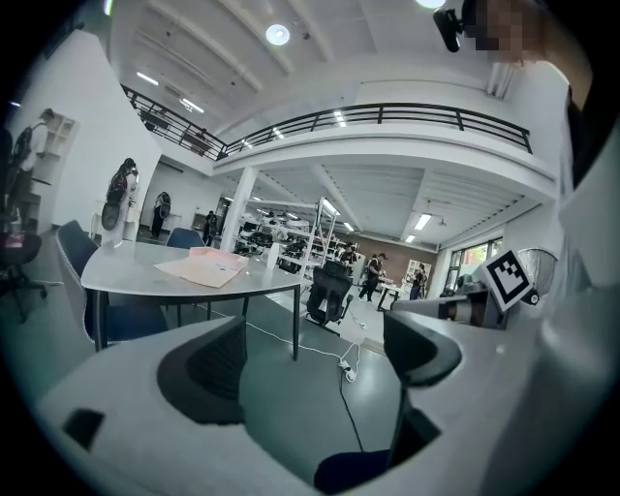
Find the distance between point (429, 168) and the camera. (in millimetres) about 1463 mm
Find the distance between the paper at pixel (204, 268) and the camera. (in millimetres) about 633 mm
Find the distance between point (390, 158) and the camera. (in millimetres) about 1609 mm
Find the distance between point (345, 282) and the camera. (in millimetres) about 1733 mm
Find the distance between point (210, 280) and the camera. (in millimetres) about 527 mm
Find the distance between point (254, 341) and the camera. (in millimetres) about 1145 mm
